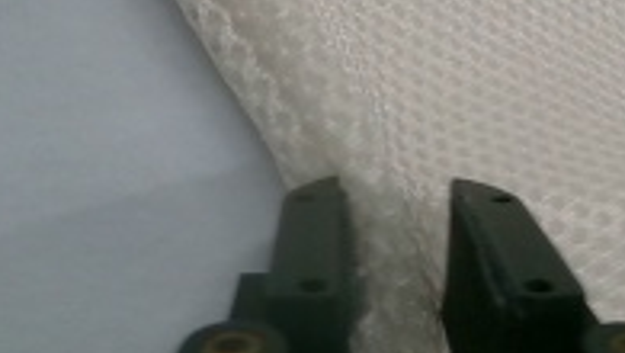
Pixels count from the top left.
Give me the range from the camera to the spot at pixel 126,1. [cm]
11.1
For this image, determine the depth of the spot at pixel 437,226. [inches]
4.6
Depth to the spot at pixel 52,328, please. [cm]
10.5
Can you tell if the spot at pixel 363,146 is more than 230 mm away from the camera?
No.
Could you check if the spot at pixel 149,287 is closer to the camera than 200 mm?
Yes.
